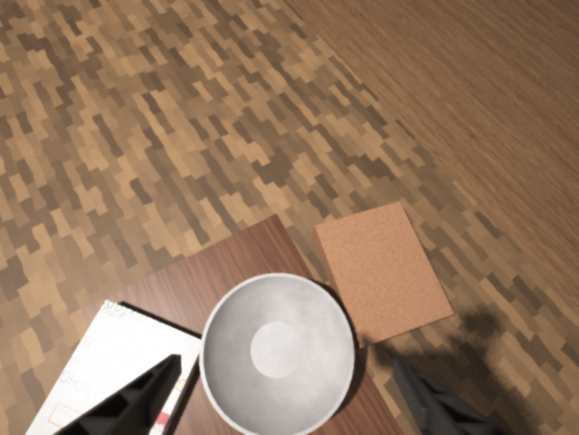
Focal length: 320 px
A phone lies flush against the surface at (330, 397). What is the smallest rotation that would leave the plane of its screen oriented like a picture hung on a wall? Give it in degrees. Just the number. 31
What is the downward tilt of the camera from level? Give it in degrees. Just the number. 68
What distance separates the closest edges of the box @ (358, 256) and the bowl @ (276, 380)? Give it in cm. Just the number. 2.2
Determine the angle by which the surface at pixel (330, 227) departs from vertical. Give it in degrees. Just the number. 90
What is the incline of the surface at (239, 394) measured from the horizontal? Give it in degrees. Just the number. 49
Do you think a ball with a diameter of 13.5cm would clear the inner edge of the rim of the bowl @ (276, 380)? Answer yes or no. yes
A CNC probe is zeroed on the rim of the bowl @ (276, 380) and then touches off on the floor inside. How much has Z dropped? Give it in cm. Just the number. 6.8
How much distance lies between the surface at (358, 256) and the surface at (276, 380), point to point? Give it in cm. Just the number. 21.9
